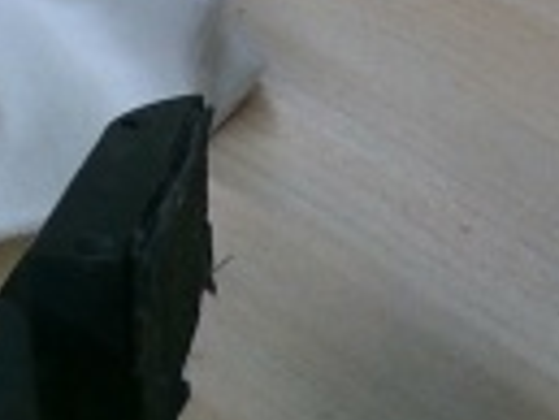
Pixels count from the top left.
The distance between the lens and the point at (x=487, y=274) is 14 centimetres.
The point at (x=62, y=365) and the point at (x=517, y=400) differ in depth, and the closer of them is the point at (x=62, y=365).
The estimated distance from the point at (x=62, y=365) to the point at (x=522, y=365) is 8 centimetres.
